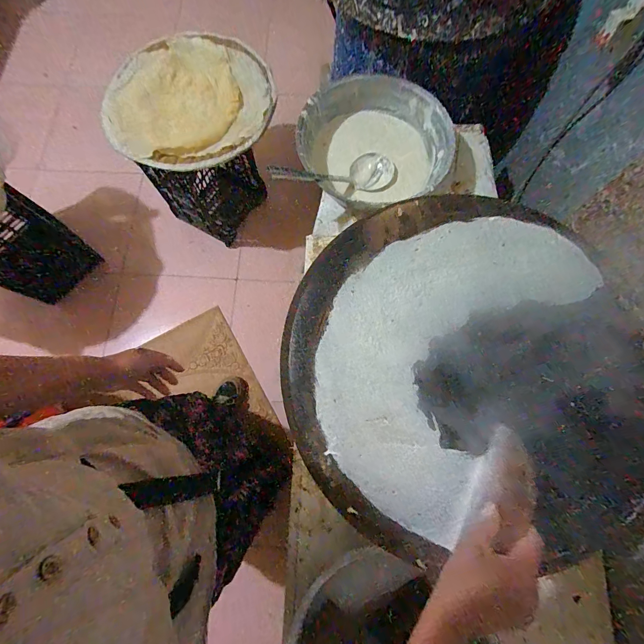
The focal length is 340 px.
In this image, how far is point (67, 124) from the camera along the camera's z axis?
5.264 ft

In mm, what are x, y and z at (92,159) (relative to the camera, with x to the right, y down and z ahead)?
(-1135, -805, 1662)

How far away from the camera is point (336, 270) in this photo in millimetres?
525

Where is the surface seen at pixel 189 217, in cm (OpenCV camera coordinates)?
(-58.2, -45.8, 147.6)

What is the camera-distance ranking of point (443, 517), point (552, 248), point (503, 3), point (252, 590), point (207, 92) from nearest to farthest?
1. point (443, 517)
2. point (552, 248)
3. point (503, 3)
4. point (252, 590)
5. point (207, 92)

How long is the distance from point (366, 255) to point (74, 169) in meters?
1.845

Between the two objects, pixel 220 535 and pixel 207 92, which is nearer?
pixel 220 535

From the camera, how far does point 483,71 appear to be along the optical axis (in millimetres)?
869

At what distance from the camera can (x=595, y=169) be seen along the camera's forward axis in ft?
2.483

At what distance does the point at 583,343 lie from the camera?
19.27 inches

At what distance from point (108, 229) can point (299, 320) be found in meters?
1.388

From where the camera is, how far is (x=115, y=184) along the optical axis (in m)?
1.685

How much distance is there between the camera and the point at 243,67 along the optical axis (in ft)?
3.709

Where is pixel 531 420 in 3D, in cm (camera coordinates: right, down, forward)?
(28.0, 13.2, 44.9)

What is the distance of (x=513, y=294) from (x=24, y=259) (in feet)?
4.396

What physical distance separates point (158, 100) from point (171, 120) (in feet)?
0.352

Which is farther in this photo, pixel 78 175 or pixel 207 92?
pixel 78 175

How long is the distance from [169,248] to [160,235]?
0.073 meters

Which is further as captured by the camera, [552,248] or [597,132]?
[597,132]

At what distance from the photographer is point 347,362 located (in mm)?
483

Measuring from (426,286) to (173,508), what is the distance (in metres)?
0.468

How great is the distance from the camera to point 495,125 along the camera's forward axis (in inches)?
38.01

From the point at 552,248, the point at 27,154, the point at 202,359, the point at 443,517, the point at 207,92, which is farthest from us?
the point at 27,154
